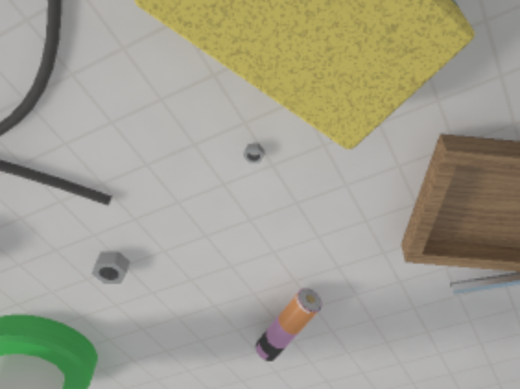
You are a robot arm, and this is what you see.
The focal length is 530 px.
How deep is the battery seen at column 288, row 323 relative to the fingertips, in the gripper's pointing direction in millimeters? 142mm
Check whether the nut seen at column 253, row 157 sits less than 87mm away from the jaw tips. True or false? false
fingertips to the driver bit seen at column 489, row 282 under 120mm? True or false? false
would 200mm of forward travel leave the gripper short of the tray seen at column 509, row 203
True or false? false
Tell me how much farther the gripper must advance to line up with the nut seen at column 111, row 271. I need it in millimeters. 158mm
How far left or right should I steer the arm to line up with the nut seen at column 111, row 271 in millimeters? left 97mm
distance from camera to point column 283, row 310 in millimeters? 362mm
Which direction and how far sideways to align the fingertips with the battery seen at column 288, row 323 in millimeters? right 17mm
